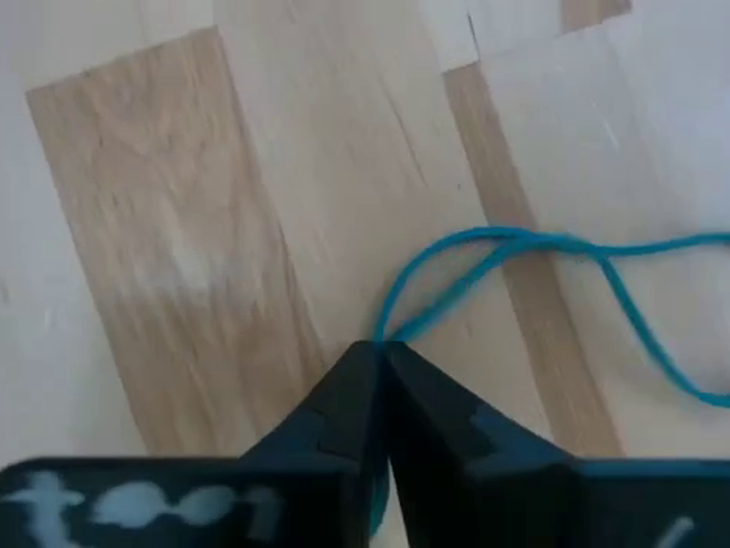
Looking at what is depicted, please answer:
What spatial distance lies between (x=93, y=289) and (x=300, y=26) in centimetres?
7.3

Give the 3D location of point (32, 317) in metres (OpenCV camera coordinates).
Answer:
(-0.074, 0.010, 0.105)

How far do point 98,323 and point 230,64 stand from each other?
0.209 ft

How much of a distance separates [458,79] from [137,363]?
0.094 metres

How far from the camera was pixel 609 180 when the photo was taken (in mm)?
109

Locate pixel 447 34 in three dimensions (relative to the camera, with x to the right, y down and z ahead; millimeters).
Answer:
(18, -51, 107)

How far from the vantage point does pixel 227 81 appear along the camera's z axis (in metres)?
0.105

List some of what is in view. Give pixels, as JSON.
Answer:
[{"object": "teal rubber band", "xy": [639, 311]}]

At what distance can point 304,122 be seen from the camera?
0.106 m

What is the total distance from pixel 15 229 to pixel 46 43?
4.1 cm

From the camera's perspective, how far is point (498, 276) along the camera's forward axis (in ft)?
0.357

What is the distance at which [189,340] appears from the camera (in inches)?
4.20

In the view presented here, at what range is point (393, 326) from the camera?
108mm

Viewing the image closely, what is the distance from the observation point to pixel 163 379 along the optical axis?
107 mm

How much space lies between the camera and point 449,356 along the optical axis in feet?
0.358
